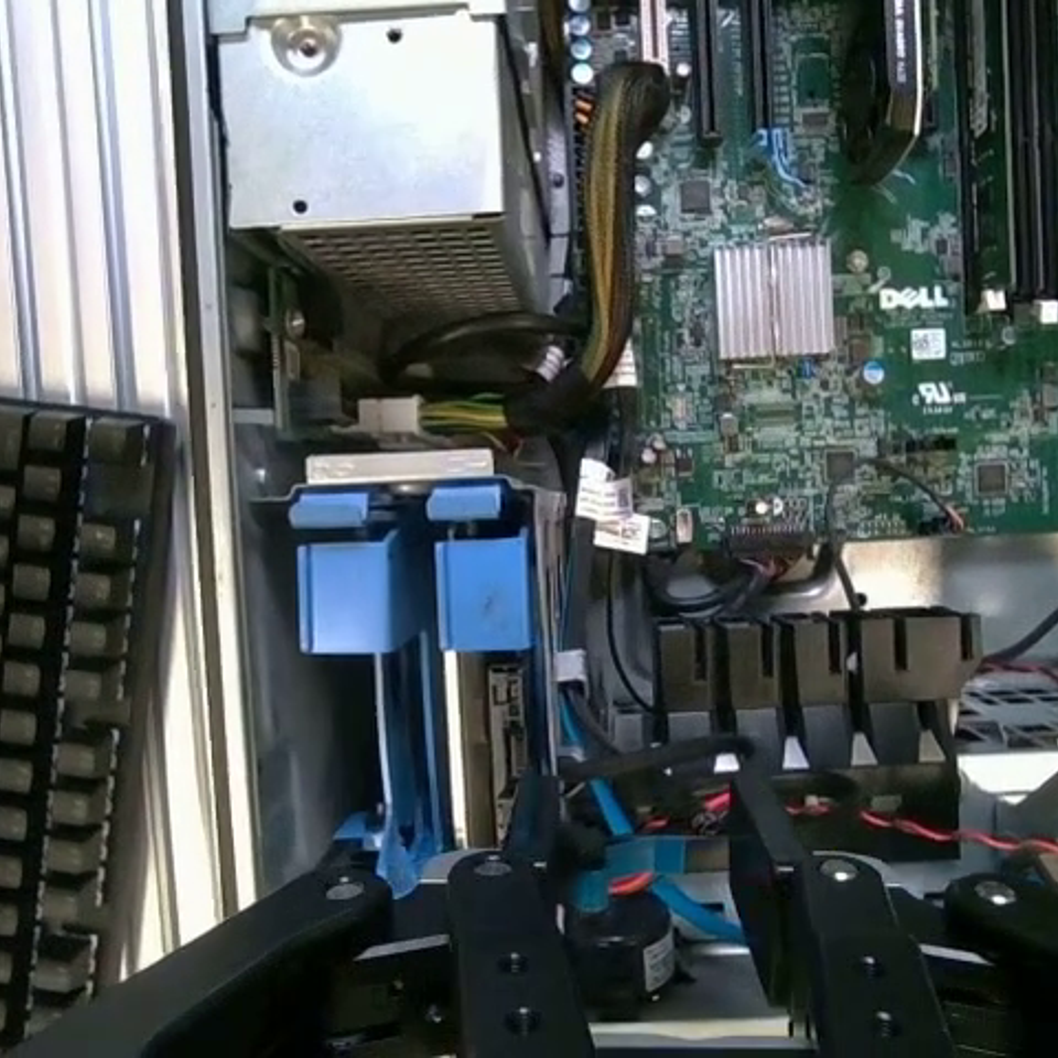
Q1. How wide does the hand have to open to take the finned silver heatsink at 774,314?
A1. 0.044 m, roughly.

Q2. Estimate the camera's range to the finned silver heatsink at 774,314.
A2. Approximately 0.327 m.

